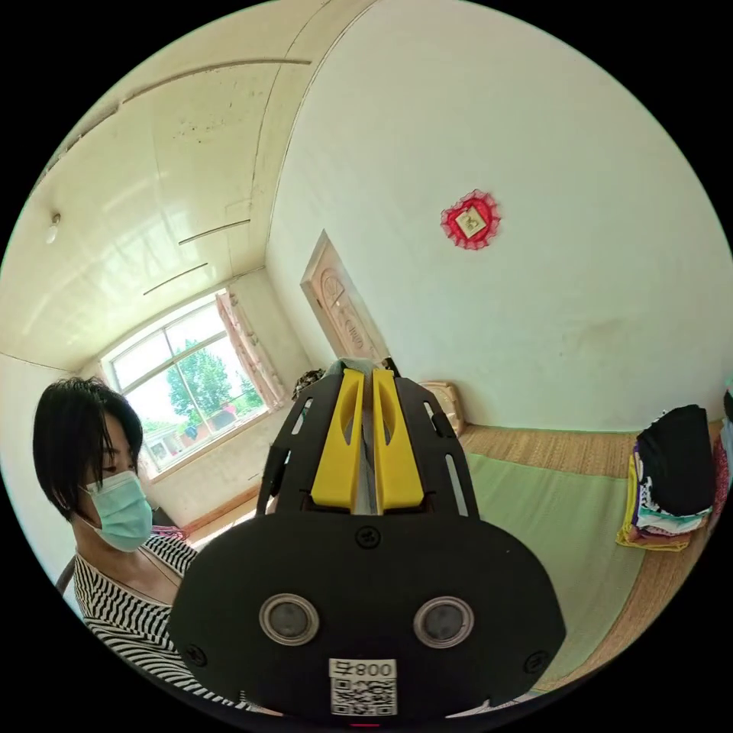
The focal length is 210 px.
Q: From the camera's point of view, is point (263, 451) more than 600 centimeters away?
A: no
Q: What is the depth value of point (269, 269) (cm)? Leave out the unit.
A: 300.2
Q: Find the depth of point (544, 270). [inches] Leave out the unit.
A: 24.5
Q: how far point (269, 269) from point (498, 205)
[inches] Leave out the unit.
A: 132.1
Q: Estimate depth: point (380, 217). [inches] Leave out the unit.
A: 43.7
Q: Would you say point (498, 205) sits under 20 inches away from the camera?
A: no
